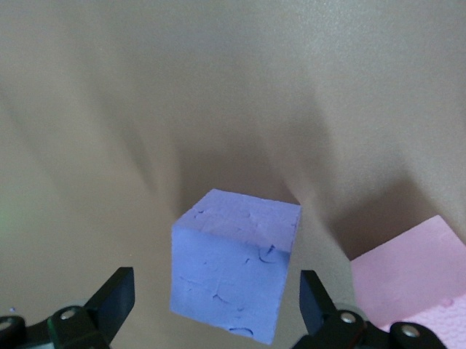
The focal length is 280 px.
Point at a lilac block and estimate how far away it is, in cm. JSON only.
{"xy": [231, 241], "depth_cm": 14.0}
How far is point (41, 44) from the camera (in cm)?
20.5
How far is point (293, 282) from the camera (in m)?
0.204
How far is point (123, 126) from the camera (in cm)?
20.6
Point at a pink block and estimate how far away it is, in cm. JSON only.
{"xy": [408, 276], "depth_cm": 13.7}
